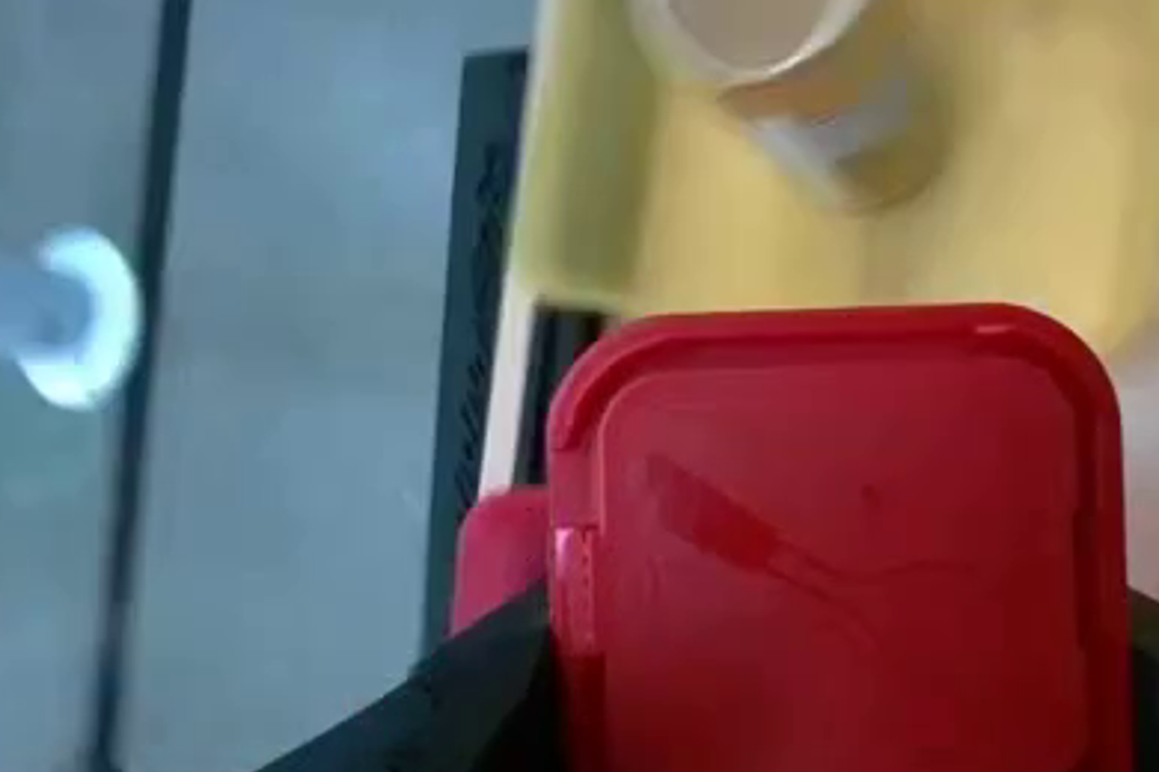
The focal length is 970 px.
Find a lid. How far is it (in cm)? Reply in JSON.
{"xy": [839, 556], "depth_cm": 7.8}
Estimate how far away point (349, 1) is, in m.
1.507
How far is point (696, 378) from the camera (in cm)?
8.0
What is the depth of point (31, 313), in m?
1.586
